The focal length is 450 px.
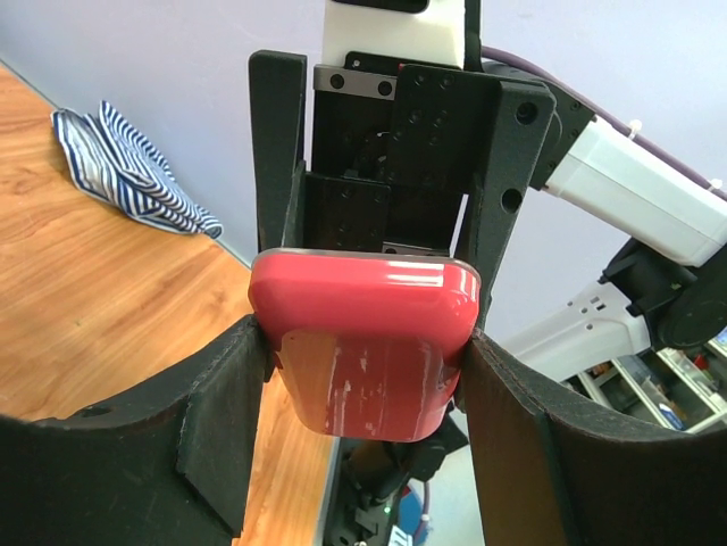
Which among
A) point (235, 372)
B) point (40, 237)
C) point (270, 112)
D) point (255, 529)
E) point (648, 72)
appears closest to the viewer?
point (235, 372)

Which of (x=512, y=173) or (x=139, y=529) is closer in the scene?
(x=139, y=529)

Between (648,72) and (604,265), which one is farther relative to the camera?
(604,265)

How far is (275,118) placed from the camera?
0.168m

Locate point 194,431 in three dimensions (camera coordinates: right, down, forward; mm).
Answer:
(-32, 28, 80)

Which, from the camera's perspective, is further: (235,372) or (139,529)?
(235,372)

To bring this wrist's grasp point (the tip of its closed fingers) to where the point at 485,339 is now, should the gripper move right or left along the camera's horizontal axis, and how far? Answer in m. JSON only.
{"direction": "right", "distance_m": 0.033}

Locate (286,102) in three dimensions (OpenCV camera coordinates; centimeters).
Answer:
(-3.2, -6.5, 16.6)

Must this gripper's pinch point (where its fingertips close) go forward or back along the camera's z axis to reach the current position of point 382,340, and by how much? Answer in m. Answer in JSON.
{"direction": "back", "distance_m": 0.028}

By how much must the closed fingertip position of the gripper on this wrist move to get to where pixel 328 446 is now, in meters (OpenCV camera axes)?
(-0.047, 0.174, 0.354)

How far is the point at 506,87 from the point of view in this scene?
0.164 meters

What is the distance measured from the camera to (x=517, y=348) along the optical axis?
0.438 meters

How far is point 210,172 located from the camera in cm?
69.1

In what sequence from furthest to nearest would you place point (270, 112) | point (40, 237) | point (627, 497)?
point (40, 237)
point (270, 112)
point (627, 497)

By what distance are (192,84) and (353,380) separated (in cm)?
64.9

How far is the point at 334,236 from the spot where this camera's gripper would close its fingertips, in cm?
6.9

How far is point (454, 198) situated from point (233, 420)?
137mm

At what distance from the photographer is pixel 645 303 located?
15.07 inches

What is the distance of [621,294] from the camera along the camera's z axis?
401 mm

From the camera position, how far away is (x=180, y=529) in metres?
0.077

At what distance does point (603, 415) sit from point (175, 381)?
8.2cm

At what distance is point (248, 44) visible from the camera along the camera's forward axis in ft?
2.031

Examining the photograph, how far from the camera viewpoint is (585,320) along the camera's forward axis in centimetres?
40.8

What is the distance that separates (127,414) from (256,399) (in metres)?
0.052

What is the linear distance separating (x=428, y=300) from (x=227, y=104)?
0.638 m

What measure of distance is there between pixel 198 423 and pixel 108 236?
481 mm

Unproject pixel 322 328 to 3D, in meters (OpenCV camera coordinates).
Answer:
(-0.013, 0.014, 0.120)
